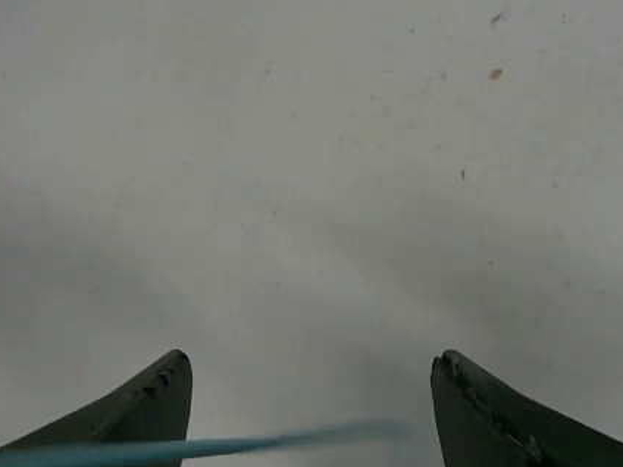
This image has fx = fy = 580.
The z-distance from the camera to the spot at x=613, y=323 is 21.5 centimeters.
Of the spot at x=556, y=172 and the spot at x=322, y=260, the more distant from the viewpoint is the spot at x=322, y=260.
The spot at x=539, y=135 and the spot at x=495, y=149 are 1.9 centimeters apart.
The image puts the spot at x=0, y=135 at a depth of 45.5 centimeters.
